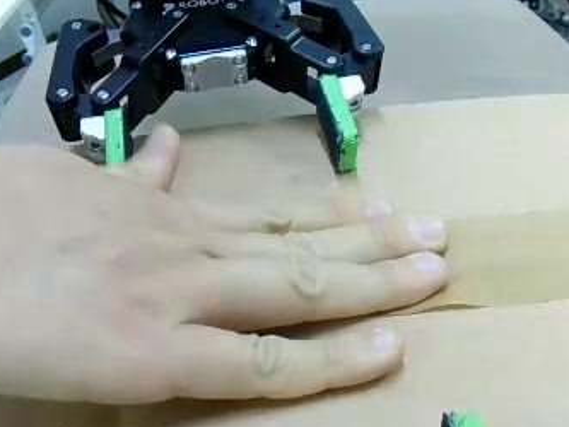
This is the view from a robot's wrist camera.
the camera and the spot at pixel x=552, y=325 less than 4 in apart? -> No
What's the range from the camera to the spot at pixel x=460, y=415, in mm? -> About 126 mm from the camera.
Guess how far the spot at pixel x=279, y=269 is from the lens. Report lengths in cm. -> 18.3 cm, roughly.
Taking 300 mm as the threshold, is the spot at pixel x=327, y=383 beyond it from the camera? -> No
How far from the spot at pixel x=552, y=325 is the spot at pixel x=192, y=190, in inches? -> I'd say 6.0 in.
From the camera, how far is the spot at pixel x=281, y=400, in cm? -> The camera is 16.8 cm from the spot at pixel x=281, y=400.
